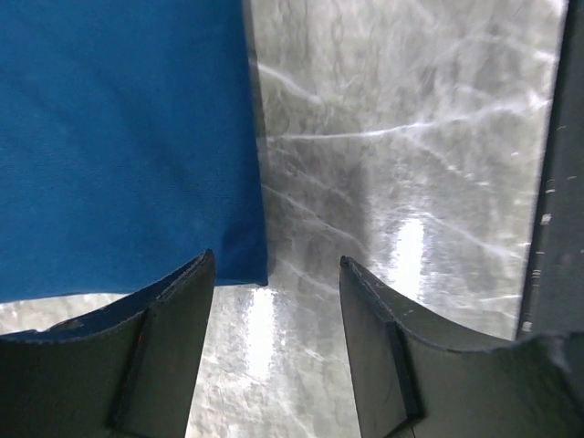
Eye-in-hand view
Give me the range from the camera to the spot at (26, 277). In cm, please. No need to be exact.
Approximately 20 centimetres.
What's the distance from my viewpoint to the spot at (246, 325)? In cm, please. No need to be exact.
Approximately 19 centimetres.
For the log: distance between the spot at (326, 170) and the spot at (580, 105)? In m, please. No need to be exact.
Approximately 0.12 metres.
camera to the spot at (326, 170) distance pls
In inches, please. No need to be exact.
Approximately 7 inches.
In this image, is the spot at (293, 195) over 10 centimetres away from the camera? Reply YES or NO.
YES.
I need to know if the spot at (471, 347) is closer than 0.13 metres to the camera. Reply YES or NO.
YES.
